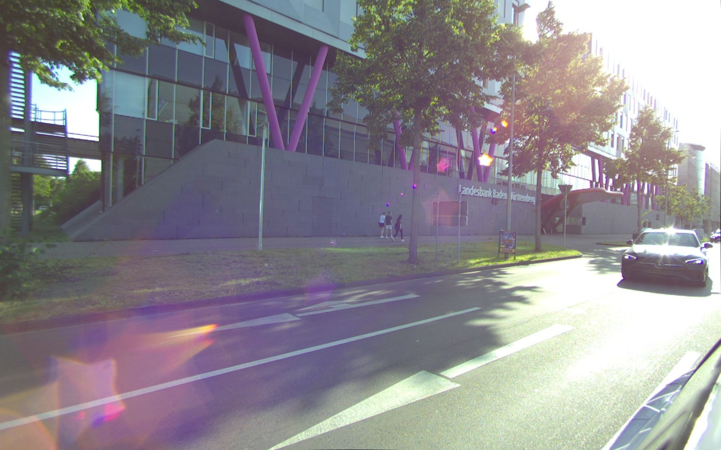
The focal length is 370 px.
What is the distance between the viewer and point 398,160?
30.0 metres

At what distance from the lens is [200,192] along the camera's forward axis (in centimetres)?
1862

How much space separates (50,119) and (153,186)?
12.7 meters

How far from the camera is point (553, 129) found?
676 inches

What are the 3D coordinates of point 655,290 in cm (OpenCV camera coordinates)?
(678, 152, 845)

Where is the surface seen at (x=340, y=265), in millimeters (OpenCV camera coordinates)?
(-475, 1308, 11228)

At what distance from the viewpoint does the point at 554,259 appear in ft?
52.4

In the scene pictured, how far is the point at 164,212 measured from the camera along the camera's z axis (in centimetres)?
1759

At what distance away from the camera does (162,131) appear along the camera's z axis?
1958 centimetres

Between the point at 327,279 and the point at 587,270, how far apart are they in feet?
28.6

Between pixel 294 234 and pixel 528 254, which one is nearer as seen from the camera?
pixel 528 254

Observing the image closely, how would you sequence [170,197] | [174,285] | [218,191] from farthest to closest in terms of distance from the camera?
[218,191]
[170,197]
[174,285]

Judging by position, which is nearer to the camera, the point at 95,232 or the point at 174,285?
the point at 174,285

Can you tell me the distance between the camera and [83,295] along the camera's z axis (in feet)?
21.3

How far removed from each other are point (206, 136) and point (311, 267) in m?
13.8

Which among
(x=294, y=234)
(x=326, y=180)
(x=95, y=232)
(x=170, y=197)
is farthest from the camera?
(x=326, y=180)

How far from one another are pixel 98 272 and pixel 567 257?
17695 millimetres

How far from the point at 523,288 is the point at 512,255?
757 centimetres

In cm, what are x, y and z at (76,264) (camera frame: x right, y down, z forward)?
(-674, 103, 899)

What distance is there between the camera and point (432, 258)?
14041 millimetres

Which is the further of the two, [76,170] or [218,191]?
[76,170]

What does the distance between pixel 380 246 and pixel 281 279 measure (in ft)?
32.5

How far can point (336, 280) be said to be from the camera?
8.75 meters
